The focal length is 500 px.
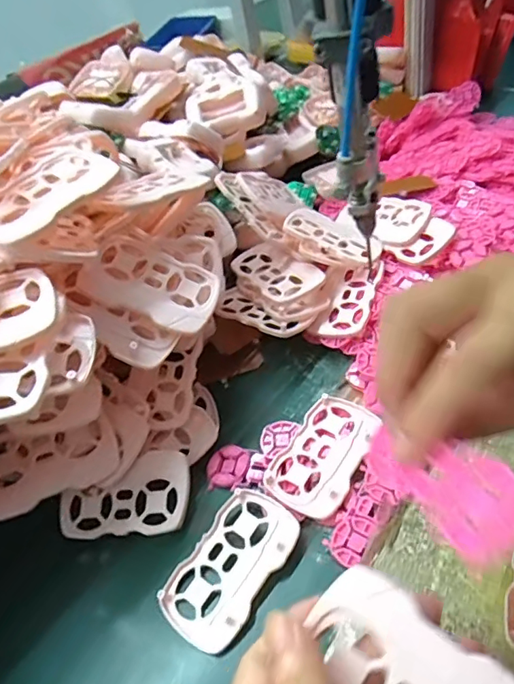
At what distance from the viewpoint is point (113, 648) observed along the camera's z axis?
0.993 ft

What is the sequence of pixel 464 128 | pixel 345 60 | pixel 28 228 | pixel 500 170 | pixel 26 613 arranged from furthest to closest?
1. pixel 464 128
2. pixel 500 170
3. pixel 26 613
4. pixel 28 228
5. pixel 345 60

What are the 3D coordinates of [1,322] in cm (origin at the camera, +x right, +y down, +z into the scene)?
(-13.1, -1.0, 27.4)

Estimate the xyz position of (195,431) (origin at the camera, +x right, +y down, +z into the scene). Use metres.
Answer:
(-0.044, 0.066, 0.375)

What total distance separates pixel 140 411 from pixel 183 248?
0.124 m

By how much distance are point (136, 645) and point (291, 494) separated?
12.2 centimetres

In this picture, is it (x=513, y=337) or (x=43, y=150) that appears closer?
(x=513, y=337)

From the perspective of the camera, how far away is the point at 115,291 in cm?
34.0

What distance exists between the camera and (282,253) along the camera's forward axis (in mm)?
458

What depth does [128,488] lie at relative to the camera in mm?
355

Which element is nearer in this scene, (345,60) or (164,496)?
(345,60)

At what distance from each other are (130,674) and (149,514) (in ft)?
0.292

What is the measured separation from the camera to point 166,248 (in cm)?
37.5

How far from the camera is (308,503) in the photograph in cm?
32.2

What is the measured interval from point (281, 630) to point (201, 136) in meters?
0.434

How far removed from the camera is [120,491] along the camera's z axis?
1.166 ft

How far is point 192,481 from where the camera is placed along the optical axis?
367 millimetres

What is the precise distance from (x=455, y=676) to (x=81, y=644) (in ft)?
0.744

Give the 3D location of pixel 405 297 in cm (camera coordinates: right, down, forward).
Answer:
(5.8, -1.8, 19.0)

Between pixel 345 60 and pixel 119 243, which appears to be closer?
pixel 345 60

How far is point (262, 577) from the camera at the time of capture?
0.298m

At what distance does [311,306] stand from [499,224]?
192 mm

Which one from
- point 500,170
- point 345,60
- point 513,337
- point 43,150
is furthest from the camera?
point 500,170
